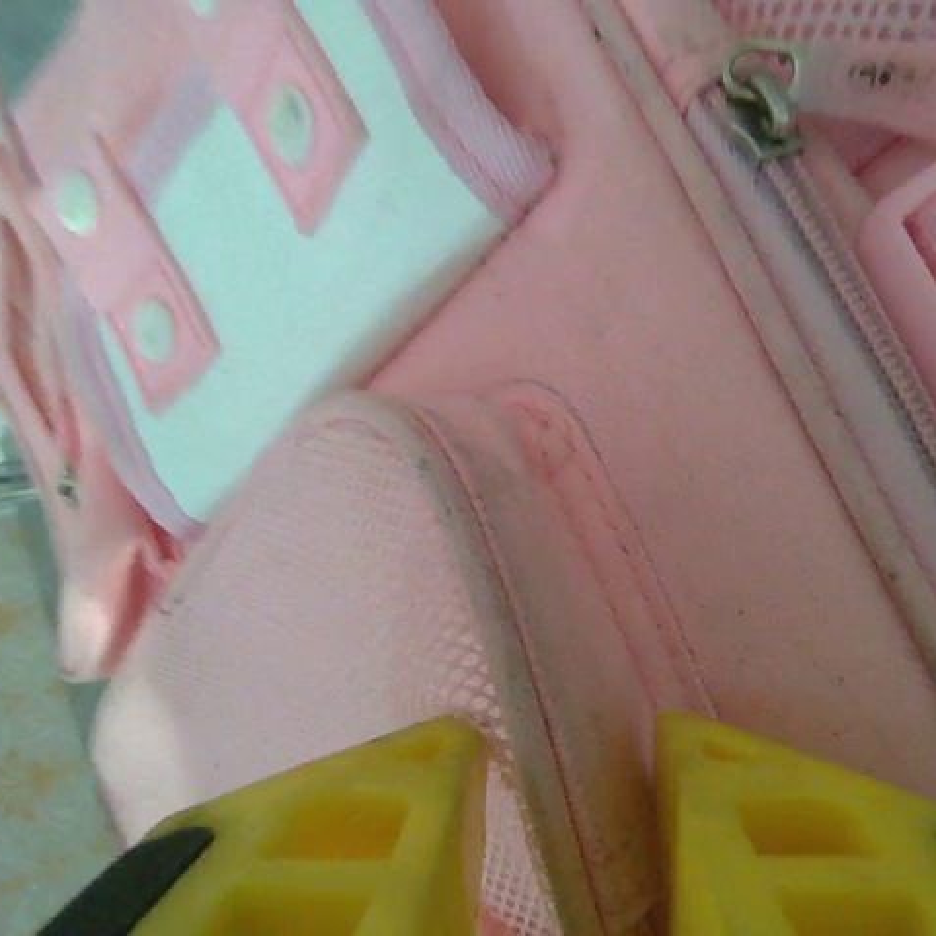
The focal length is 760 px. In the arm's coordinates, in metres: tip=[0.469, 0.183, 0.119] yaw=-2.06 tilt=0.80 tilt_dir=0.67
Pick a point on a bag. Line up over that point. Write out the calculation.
Bag: pixel (765, 418)
Going straight down, the gripper lands at: (574, 748)
Gap right in the picture ~ 0.011 m
Gap up in the picture ~ 0.040 m
Picture right, in the arm's axes = (cos(yaw), sin(yaw)) = (cos(-2.06), sin(-2.06)) = (-0.470, -0.883)
Picture up, in the arm's axes = (-sin(yaw), cos(yaw)) = (0.883, -0.470)
Move = gap right * picture right + gap up * picture up = 0.011 * (-0.470, -0.883) + 0.040 * (0.883, -0.470) = (0.030, -0.029) m
Goal = tip + move = (0.469, 0.183) + (0.030, -0.029) = (0.499, 0.154) m
Length of the move = sqrt(0.030**2 + (-0.029)**2) = 0.042 m
Lined up before moving (within 0.02 m)? 0.042 >= 0.02, so no
